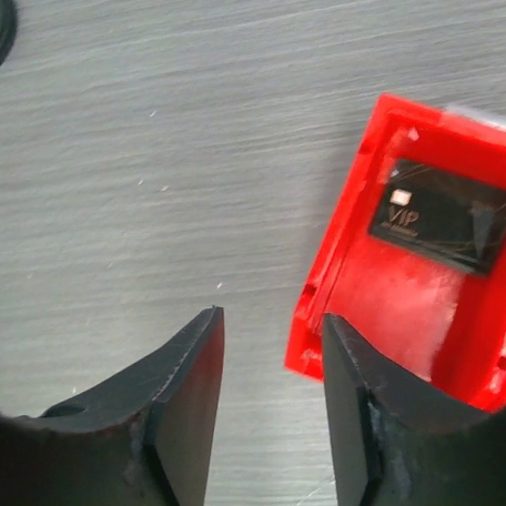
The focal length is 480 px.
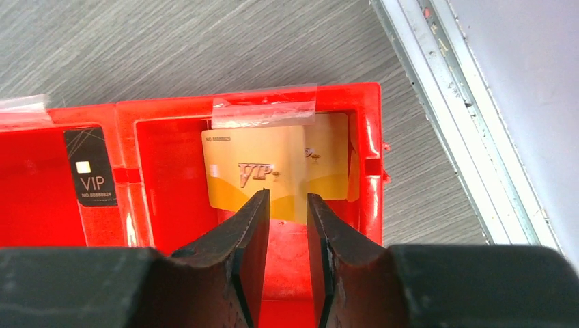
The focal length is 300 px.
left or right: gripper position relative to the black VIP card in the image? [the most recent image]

right

